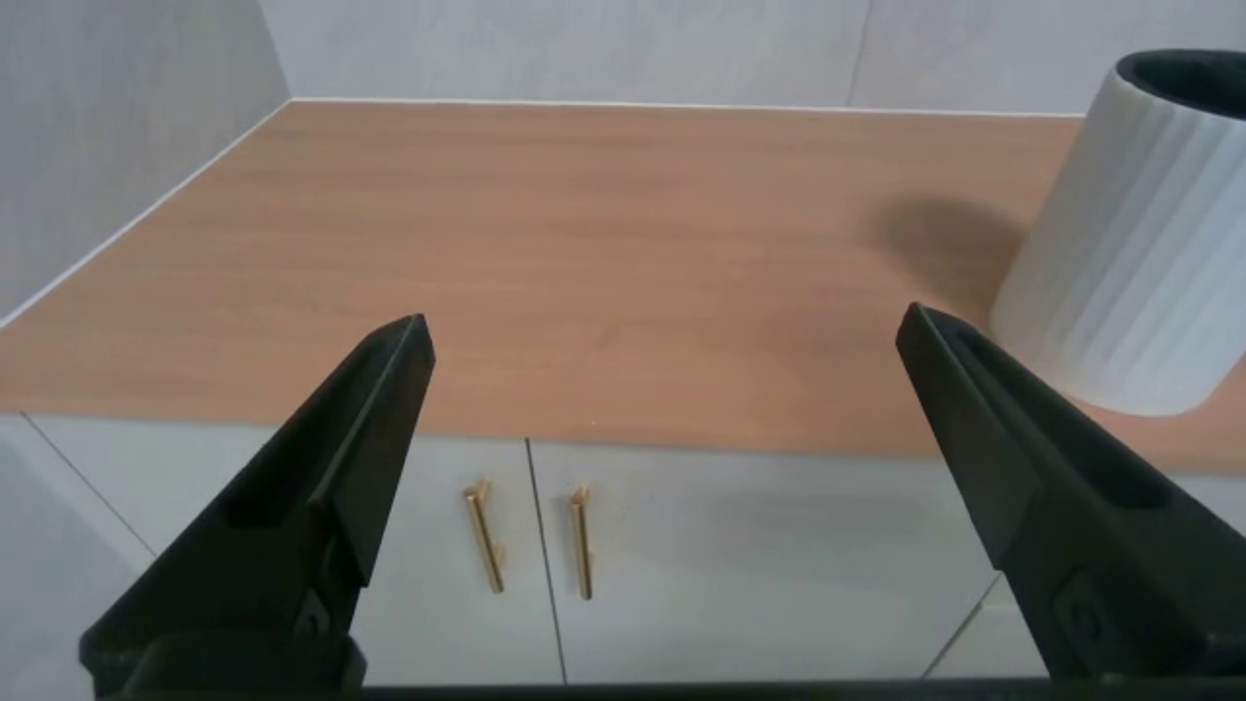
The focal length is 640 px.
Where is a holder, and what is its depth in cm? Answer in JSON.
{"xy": [1141, 232], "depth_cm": 36.6}
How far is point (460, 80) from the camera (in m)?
0.853
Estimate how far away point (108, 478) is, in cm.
50.7
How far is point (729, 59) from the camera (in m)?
0.818
